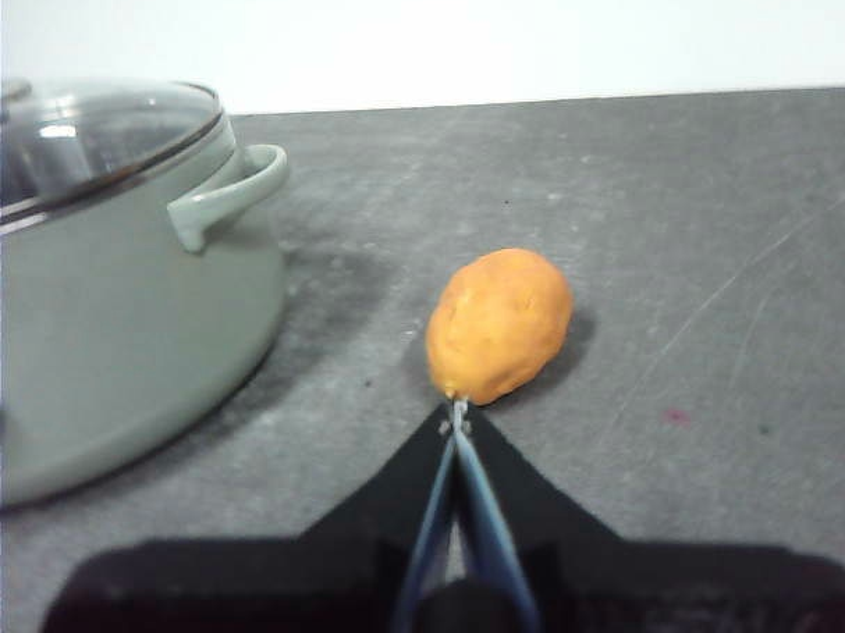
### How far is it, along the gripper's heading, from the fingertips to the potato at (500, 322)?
14.8 centimetres

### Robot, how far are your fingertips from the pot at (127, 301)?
19.3 centimetres

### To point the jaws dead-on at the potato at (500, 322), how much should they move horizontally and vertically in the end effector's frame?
2.1 centimetres right and 4.2 centimetres down

